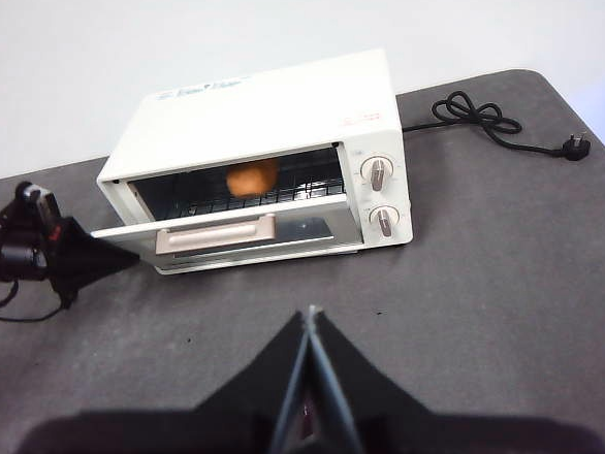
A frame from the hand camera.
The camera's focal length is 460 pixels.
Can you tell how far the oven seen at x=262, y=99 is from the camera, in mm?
In camera coordinates, the oven seen at x=262, y=99 has a depth of 607 millimetres.

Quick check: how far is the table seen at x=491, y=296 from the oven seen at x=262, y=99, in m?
A straight line from the table seen at x=491, y=296 to the oven seen at x=262, y=99 would be 0.377 metres long.

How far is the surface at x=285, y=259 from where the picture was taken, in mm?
In this image, the depth of the surface at x=285, y=259 is roughly 673 millimetres.

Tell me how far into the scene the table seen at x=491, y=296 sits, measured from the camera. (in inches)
The camera is separated from the table seen at x=491, y=296 by 21.7 inches.

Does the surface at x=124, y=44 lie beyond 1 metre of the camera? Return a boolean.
False

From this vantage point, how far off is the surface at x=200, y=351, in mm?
The surface at x=200, y=351 lies at roughly 586 millimetres from the camera.

